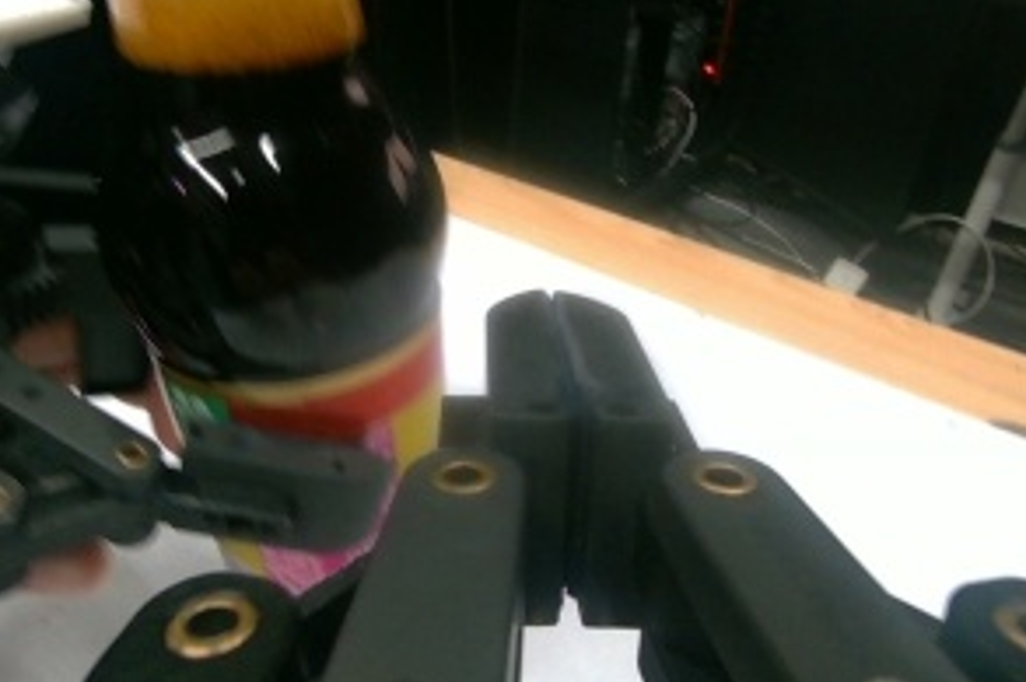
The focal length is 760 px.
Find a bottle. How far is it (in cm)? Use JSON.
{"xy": [267, 246], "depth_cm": 12.4}
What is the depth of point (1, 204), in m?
0.16
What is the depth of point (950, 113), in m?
1.40
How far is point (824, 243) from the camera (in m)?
1.70
